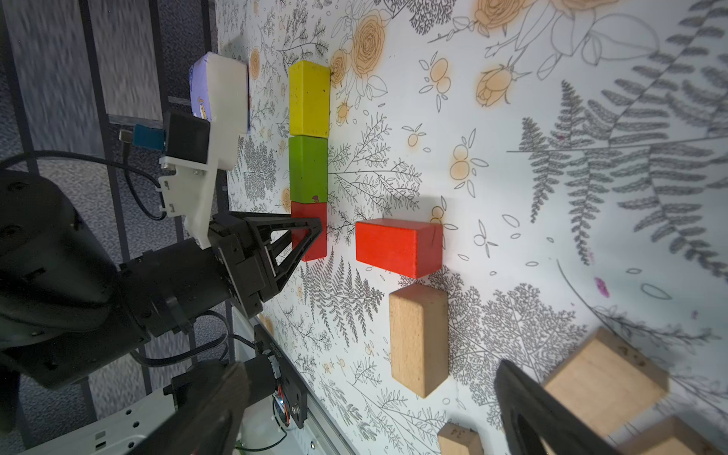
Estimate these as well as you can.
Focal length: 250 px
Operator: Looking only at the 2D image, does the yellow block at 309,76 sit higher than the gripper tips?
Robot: Yes.
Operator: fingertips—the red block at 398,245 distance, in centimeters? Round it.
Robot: 8 cm.
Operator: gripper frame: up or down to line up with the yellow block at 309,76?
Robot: Up.
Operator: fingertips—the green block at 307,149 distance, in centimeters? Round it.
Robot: 21 cm.
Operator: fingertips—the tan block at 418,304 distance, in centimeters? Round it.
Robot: 7 cm.
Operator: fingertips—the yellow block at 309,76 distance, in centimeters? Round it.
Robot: 23 cm.
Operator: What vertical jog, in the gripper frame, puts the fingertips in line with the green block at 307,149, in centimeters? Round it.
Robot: Up 4 cm.
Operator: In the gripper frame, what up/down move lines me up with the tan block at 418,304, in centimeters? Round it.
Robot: Down 2 cm.
